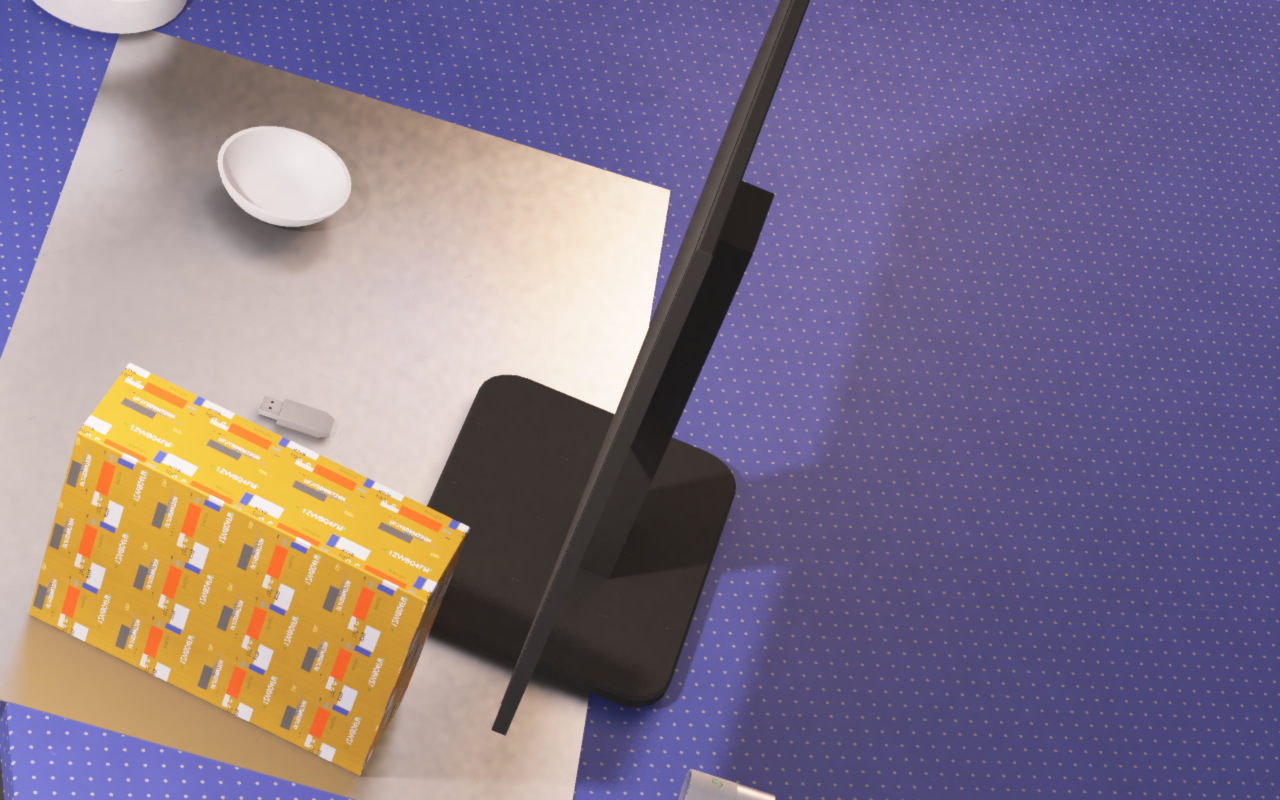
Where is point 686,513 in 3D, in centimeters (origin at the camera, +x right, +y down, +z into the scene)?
(2.8, 6.9, 207.0)

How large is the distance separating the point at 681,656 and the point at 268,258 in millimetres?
373

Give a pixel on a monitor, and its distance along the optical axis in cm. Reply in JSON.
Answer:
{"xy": [556, 445], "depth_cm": 207.7}

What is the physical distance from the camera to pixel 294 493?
70.54 inches

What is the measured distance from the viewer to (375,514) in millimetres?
1799

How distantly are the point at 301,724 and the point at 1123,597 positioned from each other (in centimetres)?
57.3

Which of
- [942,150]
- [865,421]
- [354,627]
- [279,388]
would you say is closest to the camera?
[354,627]

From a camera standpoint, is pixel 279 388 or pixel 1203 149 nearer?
pixel 279 388

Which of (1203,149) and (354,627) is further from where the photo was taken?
(1203,149)

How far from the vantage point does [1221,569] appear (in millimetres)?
2197

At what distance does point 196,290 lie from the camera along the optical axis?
209.2cm

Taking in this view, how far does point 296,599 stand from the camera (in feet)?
5.899

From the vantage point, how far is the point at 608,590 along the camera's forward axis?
2006 mm

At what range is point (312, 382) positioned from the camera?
6.781ft

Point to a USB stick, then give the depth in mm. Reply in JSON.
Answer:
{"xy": [298, 416], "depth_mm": 2033}

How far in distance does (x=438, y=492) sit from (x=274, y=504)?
24.9cm

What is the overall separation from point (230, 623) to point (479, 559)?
0.210m

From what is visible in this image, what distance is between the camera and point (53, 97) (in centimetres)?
217.7

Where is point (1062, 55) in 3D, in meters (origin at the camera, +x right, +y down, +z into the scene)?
(0.314, -0.256, 2.542)
